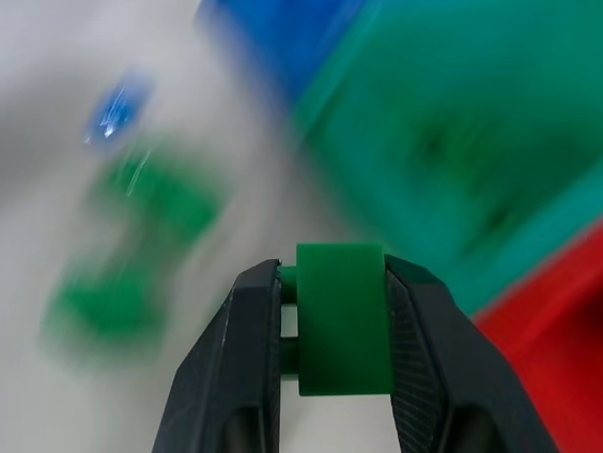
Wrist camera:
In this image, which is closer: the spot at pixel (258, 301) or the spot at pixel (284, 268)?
spot at pixel (258, 301)

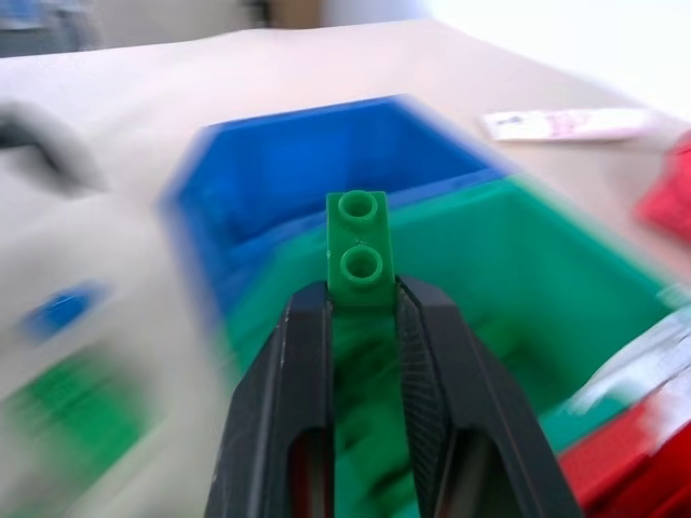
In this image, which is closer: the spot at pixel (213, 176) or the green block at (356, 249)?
green block at (356, 249)

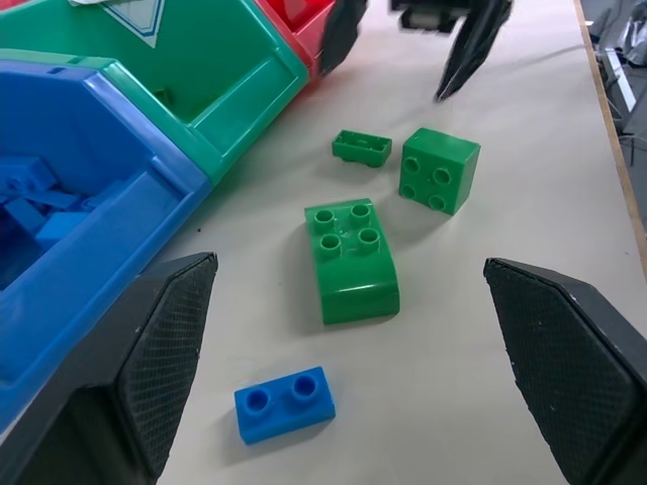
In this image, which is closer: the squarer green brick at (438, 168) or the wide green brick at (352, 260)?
wide green brick

